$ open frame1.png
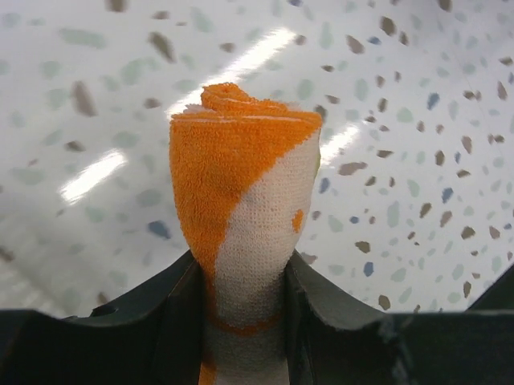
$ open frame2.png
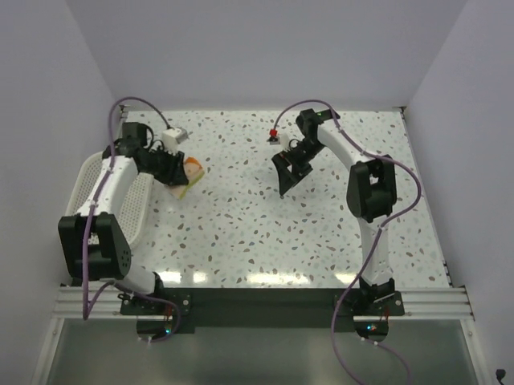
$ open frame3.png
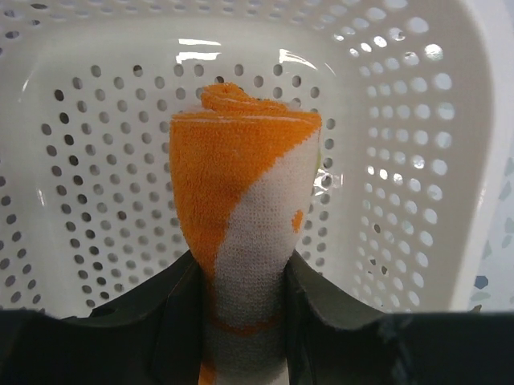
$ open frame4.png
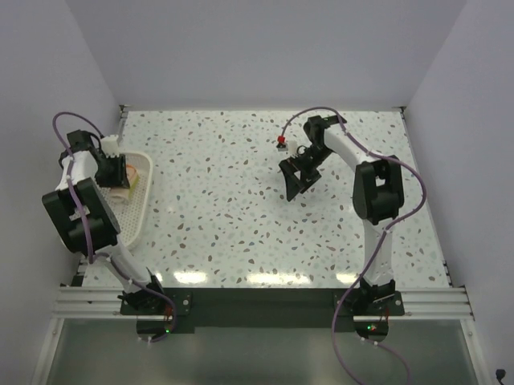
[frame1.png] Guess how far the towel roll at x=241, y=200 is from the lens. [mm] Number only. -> 100
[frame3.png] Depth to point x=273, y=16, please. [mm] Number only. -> 146
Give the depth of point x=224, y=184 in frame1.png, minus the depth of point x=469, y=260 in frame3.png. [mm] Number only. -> -26
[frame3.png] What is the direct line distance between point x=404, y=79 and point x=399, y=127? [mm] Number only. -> 24
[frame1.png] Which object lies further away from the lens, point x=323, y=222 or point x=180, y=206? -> point x=323, y=222
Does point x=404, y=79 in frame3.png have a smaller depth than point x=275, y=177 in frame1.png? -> no
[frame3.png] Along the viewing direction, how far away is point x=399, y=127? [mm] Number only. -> 151
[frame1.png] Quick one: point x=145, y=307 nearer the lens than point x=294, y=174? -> yes
